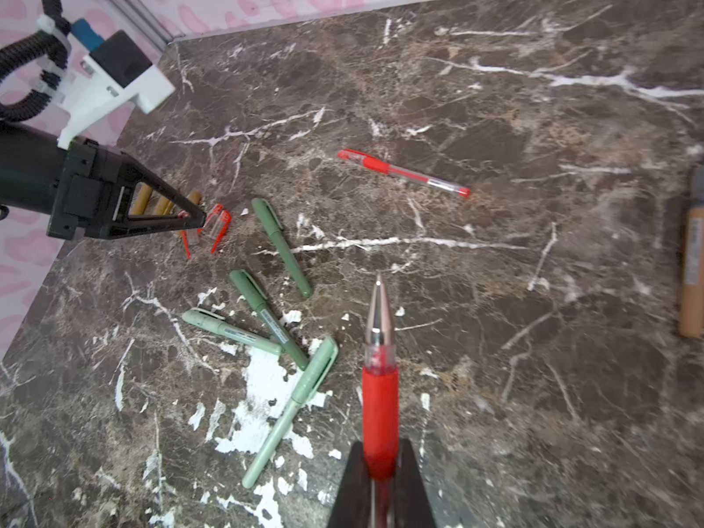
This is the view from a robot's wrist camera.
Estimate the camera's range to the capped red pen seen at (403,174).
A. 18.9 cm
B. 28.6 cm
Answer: B. 28.6 cm
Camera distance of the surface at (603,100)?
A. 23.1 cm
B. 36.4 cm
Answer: A. 23.1 cm
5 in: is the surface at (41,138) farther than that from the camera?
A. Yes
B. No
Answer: A. Yes
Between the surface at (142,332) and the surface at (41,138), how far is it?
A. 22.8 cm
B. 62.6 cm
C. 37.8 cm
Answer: A. 22.8 cm
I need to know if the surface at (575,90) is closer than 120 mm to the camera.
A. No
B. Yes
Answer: A. No
